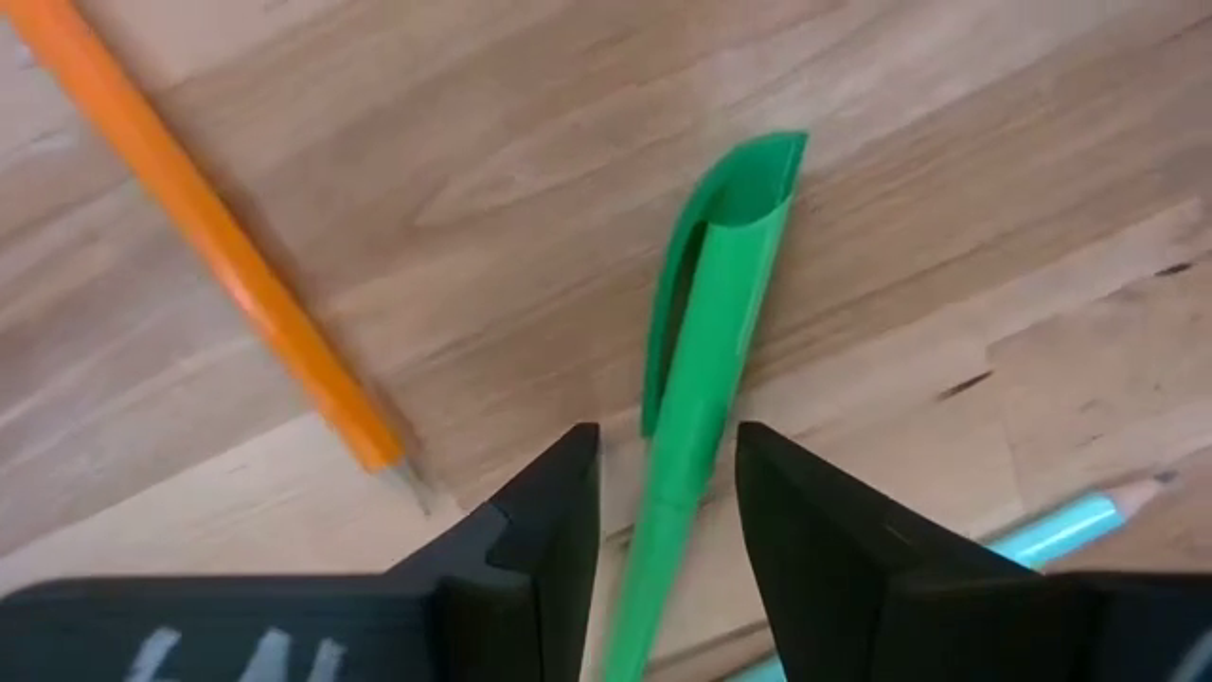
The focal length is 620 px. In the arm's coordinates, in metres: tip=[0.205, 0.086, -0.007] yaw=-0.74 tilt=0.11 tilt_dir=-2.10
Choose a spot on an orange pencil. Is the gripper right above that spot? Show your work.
Orange pencil: pixel (57, 35)
Spot straight below the gripper: (677, 447)
Error right in the picture ~ -0.086 m
Error up in the picture ~ 0.065 m
Picture right, in the arm's axes = (cos(yaw), sin(yaw)) = (cos(-0.74), sin(-0.74)) = (0.738, -0.674)
Picture up, in the arm's axes = (-sin(yaw), cos(yaw)) = (0.674, 0.738)
Move = error right * picture right + error up * picture up = -0.086 * (0.738, -0.674) + 0.065 * (0.674, 0.738) = (-0.020, 0.106) m
New position = tip + move = (0.205, 0.086) + (-0.020, 0.106) = (0.185, 0.192) m
Length of the move = sqrt((-0.020)**2 + 0.106**2) = 0.108 m
Lined up (within 0.02 m)? 0.108 >= 0.02, so no
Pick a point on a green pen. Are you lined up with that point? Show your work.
Green pen: pixel (733, 215)
Spot straight below the gripper: (677, 447)
Error right in the picture ~ 0.007 m
Error up in the picture ~ 0.041 m
Picture right, in the arm's axes = (cos(yaw), sin(yaw)) = (cos(-0.74), sin(-0.74)) = (0.738, -0.674)
Picture up, in the arm's axes = (-sin(yaw), cos(yaw)) = (0.674, 0.738)
Move = error right * picture right + error up * picture up = 0.007 * (0.738, -0.674) + 0.041 * (0.674, 0.738) = (0.033, 0.026) m
New position = tip + move = (0.205, 0.086) + (0.033, 0.026) = (0.238, 0.112) m
Length of the move = sqrt(0.033**2 + 0.026**2) = 0.042 m
Lined up (within 0.02 m)? 0.042 >= 0.02, so no
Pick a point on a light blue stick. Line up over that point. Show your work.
Light blue stick: pixel (1087, 518)
Spot straight below the gripper: (677, 447)
Error right in the picture ~ 0.086 m
Error up in the picture ~ -0.023 m
Picture right, in the arm's axes = (cos(yaw), sin(yaw)) = (cos(-0.74), sin(-0.74)) = (0.738, -0.674)
Picture up, in the arm's axes = (-sin(yaw), cos(yaw)) = (0.674, 0.738)
Move = error right * picture right + error up * picture up = 0.086 * (0.738, -0.674) + (-0.023) * (0.674, 0.738) = (0.048, -0.075) m
New position = tip + move = (0.205, 0.086) + (0.048, -0.075) = (0.253, 0.011) m
Length of the move = sqrt(0.048**2 + (-0.075)**2) = 0.089 m
Lined up already (within 0.02 m)? 0.089 >= 0.02, so no
